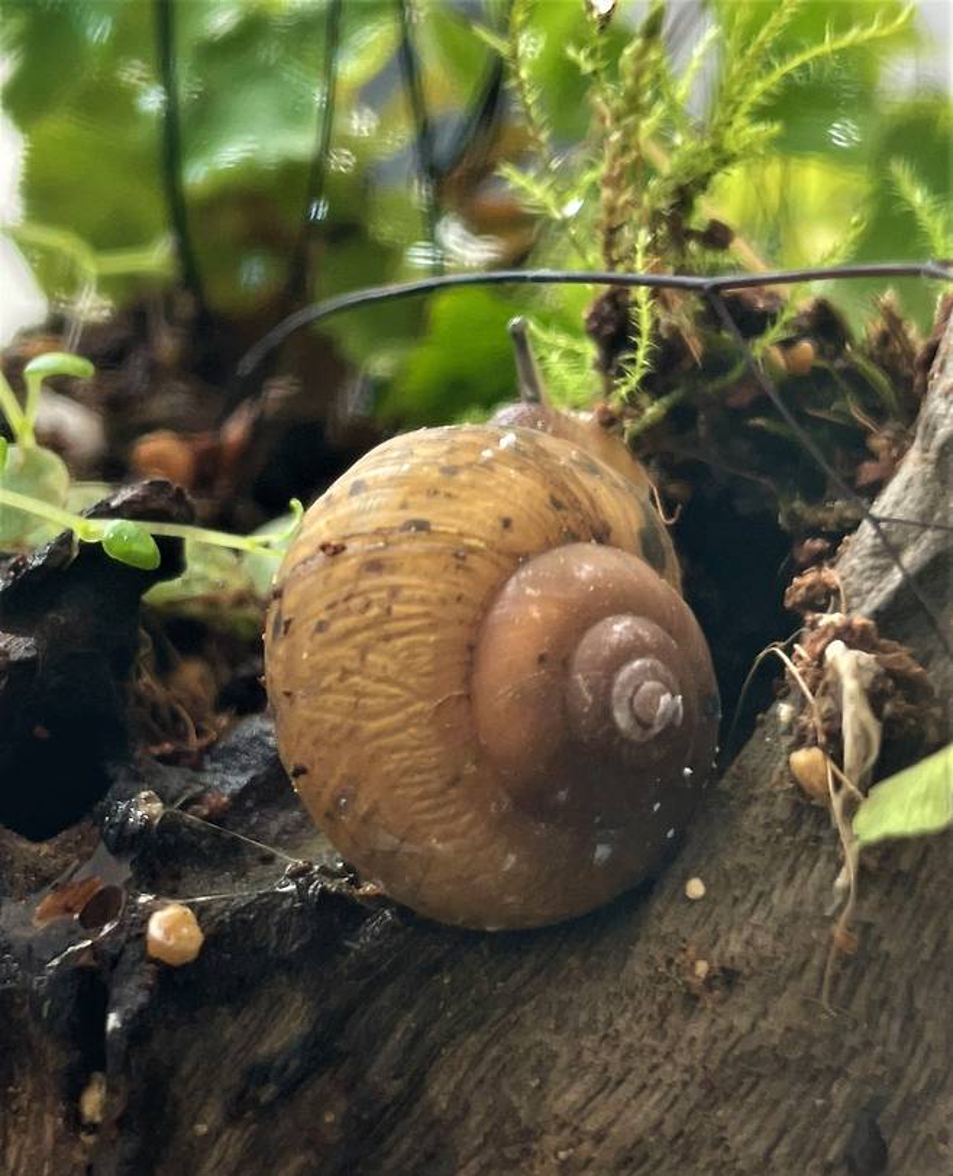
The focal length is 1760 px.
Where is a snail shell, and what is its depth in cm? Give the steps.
Position in the image: (491, 678)
Edges: (422, 430), (556, 917)
Apparent size = √((556 − 422)² + (917 − 430)²) = 505 px
Real size ≈ 1.9 cm
Distance from the camera = focal length × real size ÷ apparent size = 1760 × 1.9 ÷ 505 = 6.6 cm
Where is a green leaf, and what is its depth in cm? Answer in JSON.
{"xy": [60, 365], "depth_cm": 8.2}
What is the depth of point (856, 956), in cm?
6.5
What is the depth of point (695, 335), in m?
0.08
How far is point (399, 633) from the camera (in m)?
0.07
